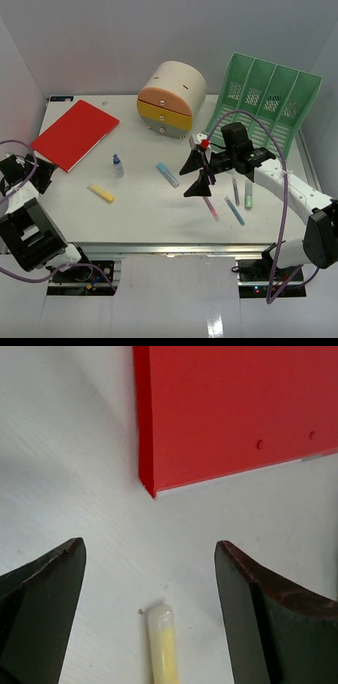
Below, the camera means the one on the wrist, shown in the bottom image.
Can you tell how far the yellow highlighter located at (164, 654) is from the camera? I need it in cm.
27.8 cm

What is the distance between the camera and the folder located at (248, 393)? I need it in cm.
25.0 cm

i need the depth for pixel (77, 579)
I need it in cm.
13.9 cm

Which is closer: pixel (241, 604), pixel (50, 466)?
pixel (241, 604)

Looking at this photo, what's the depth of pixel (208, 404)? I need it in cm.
22.7 cm

